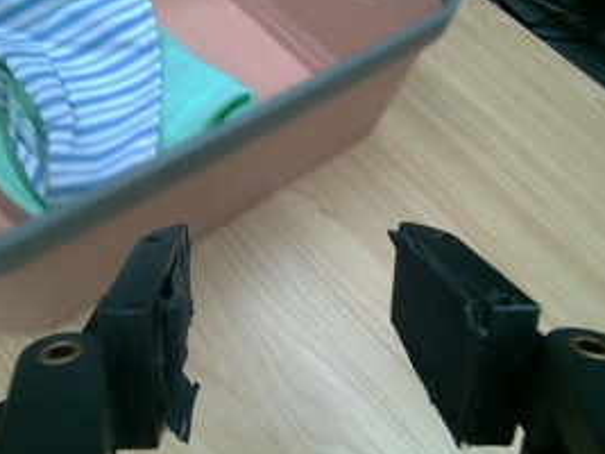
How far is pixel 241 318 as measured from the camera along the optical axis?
0.228 m

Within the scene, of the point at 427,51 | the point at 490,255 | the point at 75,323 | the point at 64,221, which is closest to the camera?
the point at 64,221

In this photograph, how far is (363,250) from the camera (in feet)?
0.858

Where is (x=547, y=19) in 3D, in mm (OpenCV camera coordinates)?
(766, -655, 1634)

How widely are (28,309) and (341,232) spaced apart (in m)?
0.154

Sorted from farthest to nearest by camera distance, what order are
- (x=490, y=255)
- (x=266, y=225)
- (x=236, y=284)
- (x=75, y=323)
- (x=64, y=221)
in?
(x=490, y=255) > (x=266, y=225) > (x=236, y=284) > (x=75, y=323) > (x=64, y=221)

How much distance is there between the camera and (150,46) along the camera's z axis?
0.254 metres

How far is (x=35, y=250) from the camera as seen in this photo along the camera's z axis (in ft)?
0.446

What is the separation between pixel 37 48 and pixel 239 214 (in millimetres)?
133

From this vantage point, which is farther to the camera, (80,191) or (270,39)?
(270,39)

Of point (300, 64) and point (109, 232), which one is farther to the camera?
point (300, 64)

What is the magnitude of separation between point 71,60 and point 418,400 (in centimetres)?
23.9

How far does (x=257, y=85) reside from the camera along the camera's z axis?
0.299 m

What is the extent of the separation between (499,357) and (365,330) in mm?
167

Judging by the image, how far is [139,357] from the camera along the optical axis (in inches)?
2.70

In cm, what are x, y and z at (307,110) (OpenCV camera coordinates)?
(0.1, -4.6, 19.4)

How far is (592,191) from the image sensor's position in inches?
12.61

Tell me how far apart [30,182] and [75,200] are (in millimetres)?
99

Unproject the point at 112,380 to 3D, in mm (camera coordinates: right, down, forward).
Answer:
(-27, 22, 68)

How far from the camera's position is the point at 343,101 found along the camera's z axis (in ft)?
0.760

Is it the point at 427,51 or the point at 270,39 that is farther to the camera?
the point at 427,51

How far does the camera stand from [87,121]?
0.231m
